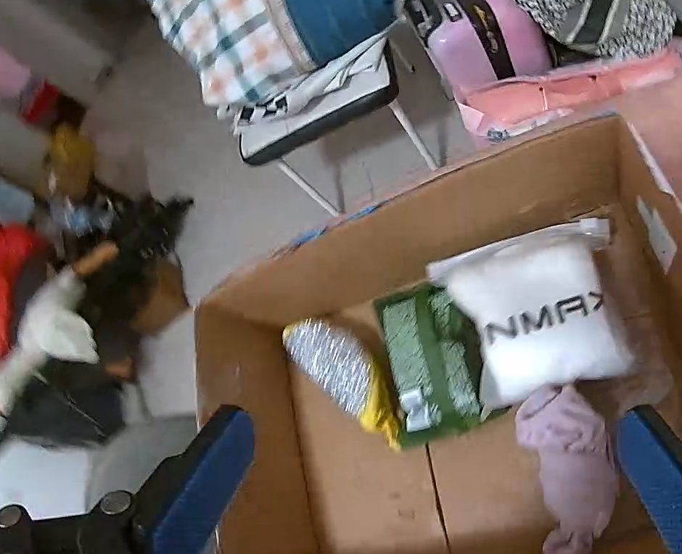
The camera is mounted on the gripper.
Of the pair the point at column 121, row 64 and the point at column 524, row 459, the one farther out is the point at column 121, row 64.
